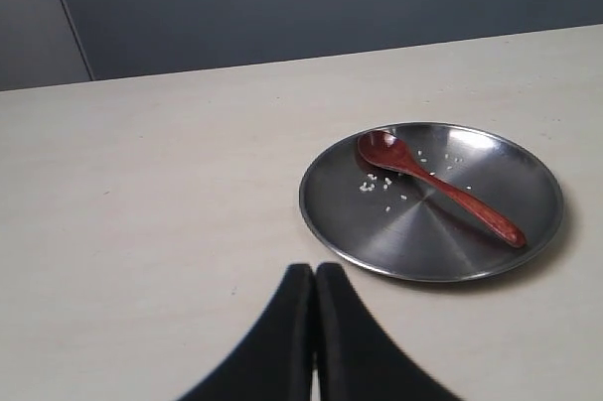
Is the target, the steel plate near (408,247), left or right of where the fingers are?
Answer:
Confirmed: right.
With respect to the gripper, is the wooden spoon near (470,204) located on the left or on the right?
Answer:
right
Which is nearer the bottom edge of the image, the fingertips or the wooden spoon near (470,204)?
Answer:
The fingertips are closer to the bottom edge than the wooden spoon near (470,204).
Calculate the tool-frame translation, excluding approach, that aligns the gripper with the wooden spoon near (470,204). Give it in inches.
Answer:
It's 4.7 inches right and 3.2 inches down in the gripper's frame.
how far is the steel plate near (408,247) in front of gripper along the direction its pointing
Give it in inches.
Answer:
Looks like 8.3 inches.
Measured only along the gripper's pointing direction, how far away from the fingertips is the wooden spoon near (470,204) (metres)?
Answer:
About 0.234 metres.
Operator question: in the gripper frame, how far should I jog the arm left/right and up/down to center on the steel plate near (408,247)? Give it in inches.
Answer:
To line the gripper up with the steel plate near (408,247) in its own frame, it should move 2.8 inches right and 4.1 inches down.
